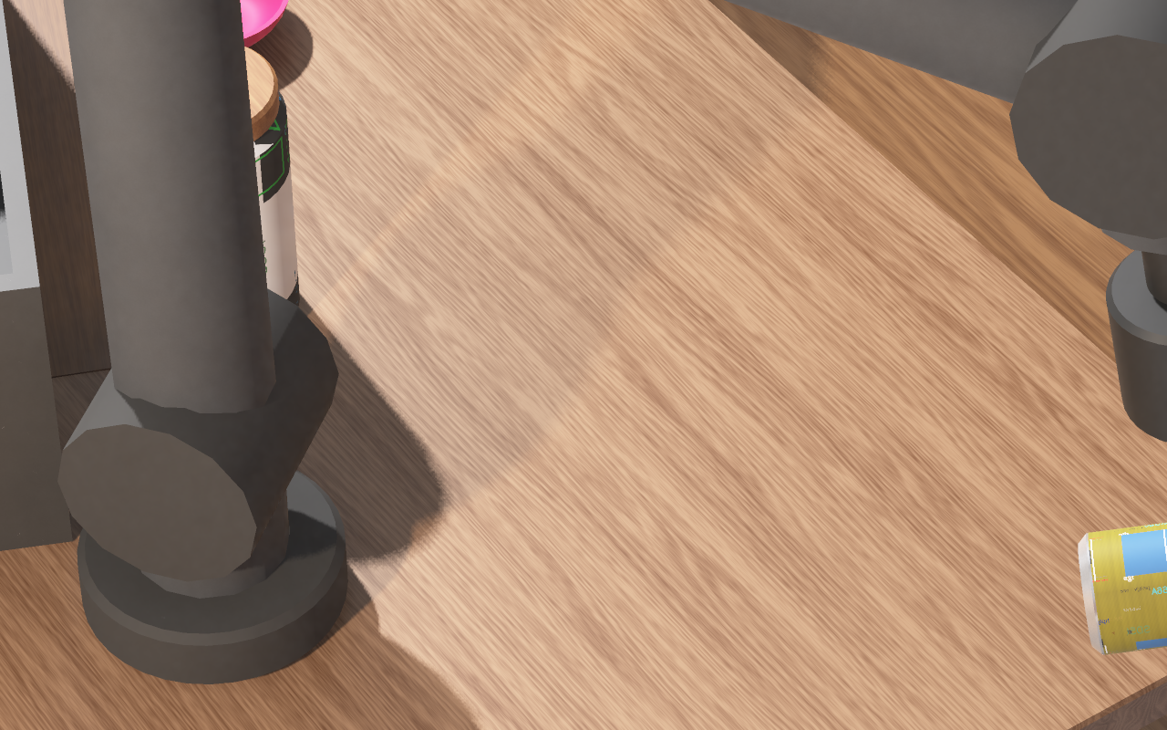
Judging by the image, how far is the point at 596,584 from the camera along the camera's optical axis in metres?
2.002

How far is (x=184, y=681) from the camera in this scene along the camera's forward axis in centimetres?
195.0

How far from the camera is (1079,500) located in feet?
6.700

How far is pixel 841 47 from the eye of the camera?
2223 millimetres

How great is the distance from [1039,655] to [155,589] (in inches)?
16.64

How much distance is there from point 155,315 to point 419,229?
383 millimetres

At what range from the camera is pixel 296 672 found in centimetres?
196.1

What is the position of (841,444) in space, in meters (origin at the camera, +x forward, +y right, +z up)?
(2.071, 0.130, -0.040)

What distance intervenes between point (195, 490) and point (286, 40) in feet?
1.624

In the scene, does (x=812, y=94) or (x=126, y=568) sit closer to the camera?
(x=126, y=568)

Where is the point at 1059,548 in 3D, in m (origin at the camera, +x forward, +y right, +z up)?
(2.018, 0.234, -0.090)

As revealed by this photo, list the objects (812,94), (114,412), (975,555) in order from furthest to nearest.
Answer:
1. (812,94)
2. (975,555)
3. (114,412)

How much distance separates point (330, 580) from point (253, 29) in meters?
0.455

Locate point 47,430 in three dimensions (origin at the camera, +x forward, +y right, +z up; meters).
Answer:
(1.969, -0.256, -0.031)

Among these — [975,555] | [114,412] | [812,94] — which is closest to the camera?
[114,412]

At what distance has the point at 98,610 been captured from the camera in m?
1.954

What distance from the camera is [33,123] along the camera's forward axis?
2.252 meters

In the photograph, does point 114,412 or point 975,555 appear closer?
point 114,412

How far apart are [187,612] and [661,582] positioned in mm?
233

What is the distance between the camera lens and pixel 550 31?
2310 millimetres

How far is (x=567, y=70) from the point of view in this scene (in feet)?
7.495

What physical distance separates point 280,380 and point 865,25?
0.423 meters
